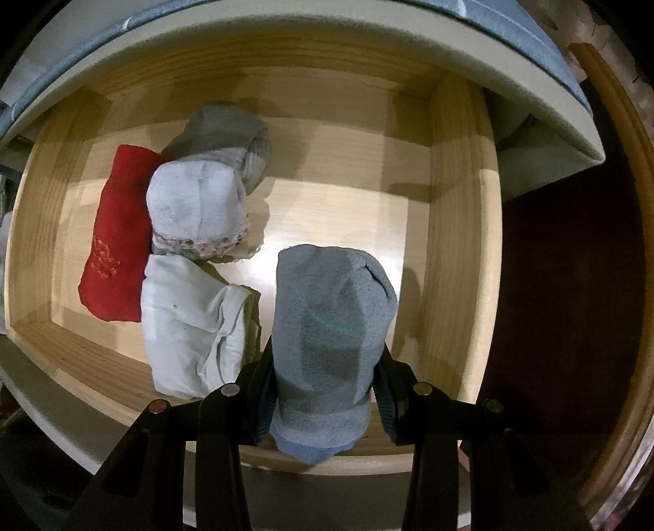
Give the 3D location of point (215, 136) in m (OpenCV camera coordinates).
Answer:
(-0.072, -0.092, 0.134)

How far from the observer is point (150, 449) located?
0.143 ft

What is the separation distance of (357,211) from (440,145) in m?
0.090

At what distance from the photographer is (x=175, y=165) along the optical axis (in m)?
0.103

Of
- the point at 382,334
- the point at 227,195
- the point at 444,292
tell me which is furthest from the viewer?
the point at 444,292

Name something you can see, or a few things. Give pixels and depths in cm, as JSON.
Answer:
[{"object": "drawer", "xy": [453, 229], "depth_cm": 14.6}, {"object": "grey-blue roll", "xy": [334, 326], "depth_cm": 8.4}]

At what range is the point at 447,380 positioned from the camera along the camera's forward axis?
0.414ft

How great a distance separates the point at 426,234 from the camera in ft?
0.602

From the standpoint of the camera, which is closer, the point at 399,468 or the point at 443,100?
the point at 399,468

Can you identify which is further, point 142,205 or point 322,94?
point 322,94

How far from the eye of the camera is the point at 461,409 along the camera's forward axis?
0.220 feet

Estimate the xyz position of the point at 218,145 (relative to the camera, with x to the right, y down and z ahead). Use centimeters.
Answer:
(-6.8, -8.3, 13.3)

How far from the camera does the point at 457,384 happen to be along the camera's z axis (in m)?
0.115

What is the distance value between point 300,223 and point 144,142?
0.179m

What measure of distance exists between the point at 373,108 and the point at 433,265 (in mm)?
145

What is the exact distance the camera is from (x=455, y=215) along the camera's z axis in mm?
142

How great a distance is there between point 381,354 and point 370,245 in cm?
10.1

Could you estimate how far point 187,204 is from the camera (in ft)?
0.358
